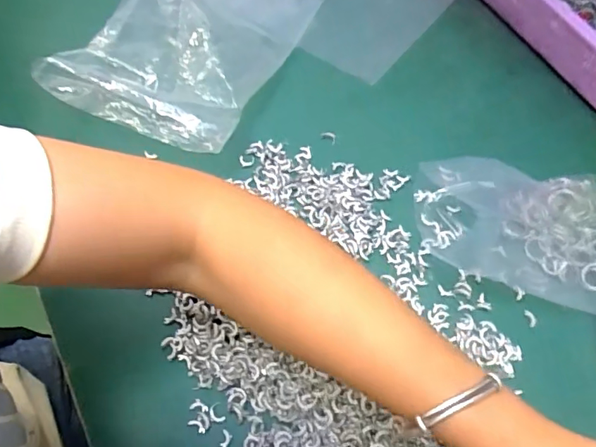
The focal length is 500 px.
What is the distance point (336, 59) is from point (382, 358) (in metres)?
0.43

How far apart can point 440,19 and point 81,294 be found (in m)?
0.49

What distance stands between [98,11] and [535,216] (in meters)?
0.66

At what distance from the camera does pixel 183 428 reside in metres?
0.37

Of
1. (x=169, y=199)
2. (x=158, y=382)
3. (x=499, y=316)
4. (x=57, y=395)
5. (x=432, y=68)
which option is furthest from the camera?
(x=432, y=68)

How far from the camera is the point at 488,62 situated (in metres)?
0.58

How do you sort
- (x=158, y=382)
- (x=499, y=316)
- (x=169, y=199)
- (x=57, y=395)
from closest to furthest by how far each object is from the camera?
(x=169, y=199) < (x=158, y=382) < (x=499, y=316) < (x=57, y=395)

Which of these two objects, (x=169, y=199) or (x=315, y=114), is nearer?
(x=169, y=199)

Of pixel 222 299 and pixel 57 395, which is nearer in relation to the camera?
pixel 222 299

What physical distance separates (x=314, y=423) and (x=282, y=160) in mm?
249

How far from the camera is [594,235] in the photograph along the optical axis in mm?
444

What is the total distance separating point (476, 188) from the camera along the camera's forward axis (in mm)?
471

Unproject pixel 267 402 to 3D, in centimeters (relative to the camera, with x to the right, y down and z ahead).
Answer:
(-2.4, 13.8, 38.0)

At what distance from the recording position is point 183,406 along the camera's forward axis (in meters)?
0.38

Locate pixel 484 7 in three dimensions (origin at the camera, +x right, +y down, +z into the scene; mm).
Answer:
(216, -251, 616)

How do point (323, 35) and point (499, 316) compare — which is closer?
point (499, 316)

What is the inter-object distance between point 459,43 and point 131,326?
46.7 cm

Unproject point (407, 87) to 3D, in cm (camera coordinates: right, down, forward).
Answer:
(11.4, -14.3, 54.6)

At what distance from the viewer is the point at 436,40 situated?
23.32 inches

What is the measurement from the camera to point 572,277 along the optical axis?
1.446ft

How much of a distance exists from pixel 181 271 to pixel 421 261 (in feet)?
0.81

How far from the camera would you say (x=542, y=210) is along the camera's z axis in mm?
465

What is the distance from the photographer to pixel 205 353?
39.8 cm
